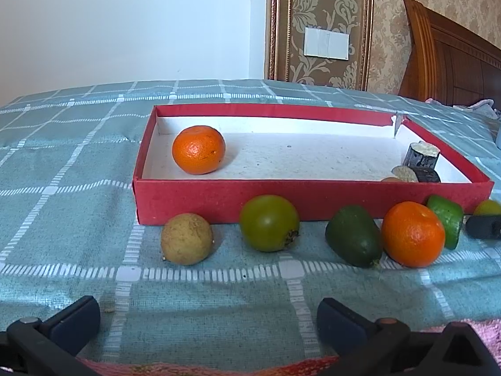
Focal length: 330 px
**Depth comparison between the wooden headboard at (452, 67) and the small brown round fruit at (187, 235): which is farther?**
The wooden headboard.

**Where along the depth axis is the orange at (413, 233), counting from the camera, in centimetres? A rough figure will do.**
~17 cm.

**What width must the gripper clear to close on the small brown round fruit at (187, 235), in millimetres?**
~28 mm.

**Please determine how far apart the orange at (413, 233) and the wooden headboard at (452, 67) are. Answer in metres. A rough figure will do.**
~1.39 m.

